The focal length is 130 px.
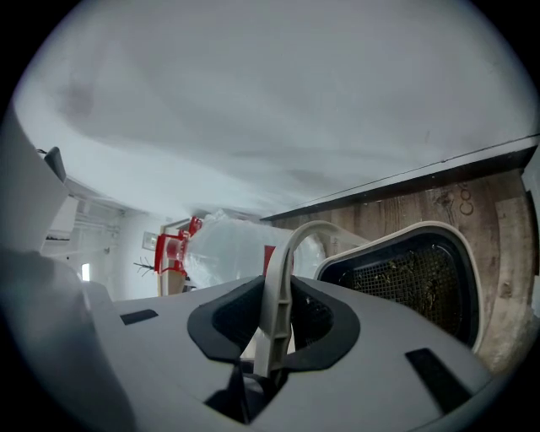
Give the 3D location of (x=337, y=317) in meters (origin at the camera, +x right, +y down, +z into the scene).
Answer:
(0.031, 0.049, 0.047)

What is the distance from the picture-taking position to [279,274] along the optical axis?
9.4cm

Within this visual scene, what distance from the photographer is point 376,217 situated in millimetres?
285

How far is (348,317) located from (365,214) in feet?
1.184

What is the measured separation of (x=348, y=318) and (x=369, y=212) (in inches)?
14.08

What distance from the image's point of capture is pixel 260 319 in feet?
0.275

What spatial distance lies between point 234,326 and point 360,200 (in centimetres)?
37.6

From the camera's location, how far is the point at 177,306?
50 mm

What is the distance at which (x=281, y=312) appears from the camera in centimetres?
8.2

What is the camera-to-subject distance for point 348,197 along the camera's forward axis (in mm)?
310

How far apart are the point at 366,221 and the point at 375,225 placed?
3.1 centimetres

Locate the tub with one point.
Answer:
[413,278]

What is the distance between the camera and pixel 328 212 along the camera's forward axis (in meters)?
0.452

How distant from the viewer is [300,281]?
0.093 meters

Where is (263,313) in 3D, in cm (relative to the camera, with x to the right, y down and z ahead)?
(-0.7, 7.6, 8.4)
